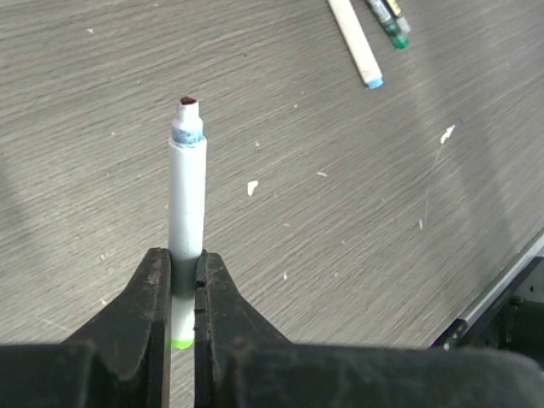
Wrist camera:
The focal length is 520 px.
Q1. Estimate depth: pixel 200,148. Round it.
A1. ~12 centimeters

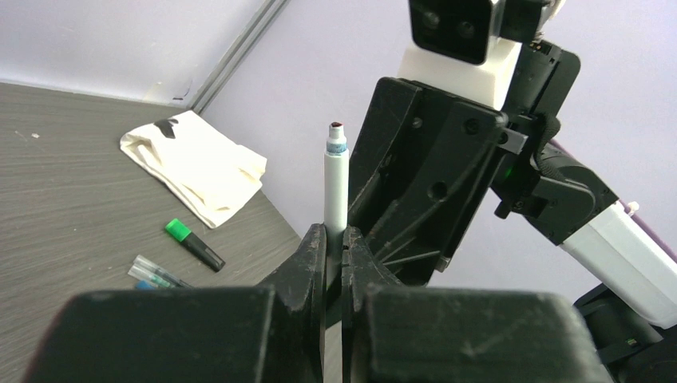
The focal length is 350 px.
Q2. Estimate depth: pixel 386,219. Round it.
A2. ~16 centimeters

